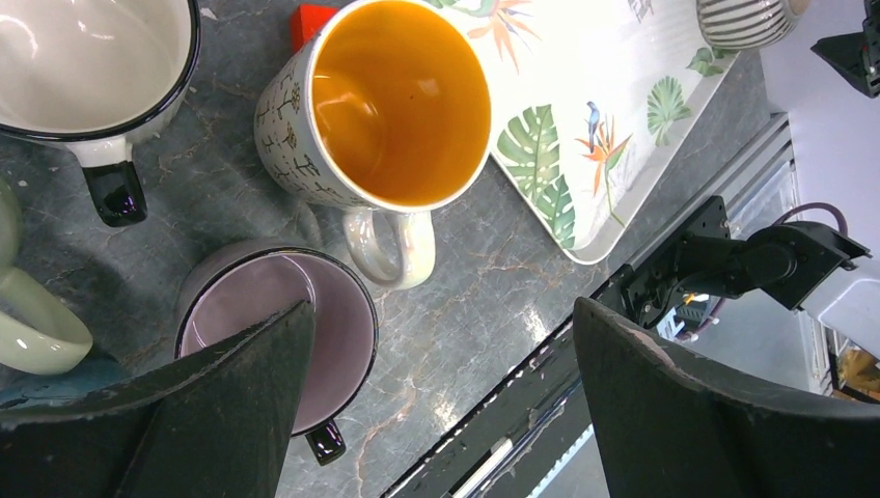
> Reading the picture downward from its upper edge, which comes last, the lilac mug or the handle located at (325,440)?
the handle
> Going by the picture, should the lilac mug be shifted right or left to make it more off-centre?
left
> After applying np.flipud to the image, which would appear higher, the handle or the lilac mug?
the handle
